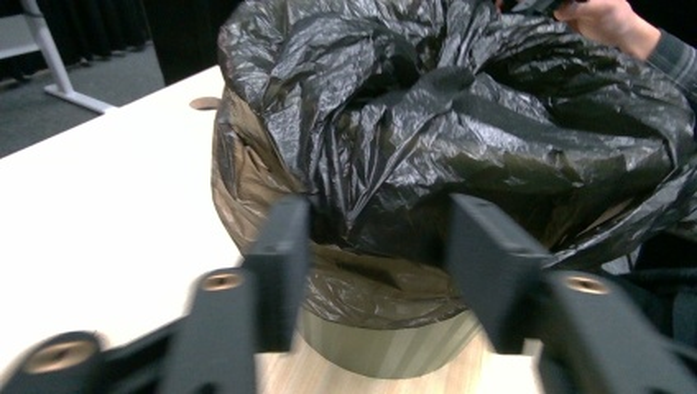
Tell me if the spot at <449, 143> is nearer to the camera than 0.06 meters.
No
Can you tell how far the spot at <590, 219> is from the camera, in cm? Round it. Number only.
10
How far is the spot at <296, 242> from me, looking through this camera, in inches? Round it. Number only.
3
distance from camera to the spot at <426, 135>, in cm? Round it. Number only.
10
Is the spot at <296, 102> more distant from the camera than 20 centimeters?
No
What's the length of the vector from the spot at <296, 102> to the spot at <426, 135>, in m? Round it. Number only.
0.04
